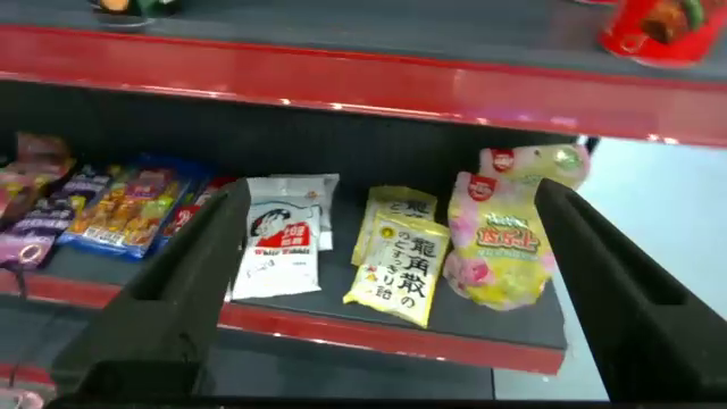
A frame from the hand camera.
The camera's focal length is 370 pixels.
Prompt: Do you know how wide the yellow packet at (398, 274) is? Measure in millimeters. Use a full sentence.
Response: From the image, the width of the yellow packet at (398, 274) is estimated at 118 millimeters.

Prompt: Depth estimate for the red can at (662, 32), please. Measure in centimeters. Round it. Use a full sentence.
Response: The camera sees the red can at (662, 32) at a depth of 23 centimeters.

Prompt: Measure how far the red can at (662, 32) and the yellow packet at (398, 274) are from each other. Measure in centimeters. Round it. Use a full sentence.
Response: The real-world distance between the red can at (662, 32) and the yellow packet at (398, 274) is approximately 44 centimeters.

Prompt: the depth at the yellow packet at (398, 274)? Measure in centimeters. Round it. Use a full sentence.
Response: The distance from the camera to the yellow packet at (398, 274) is 59 centimeters.

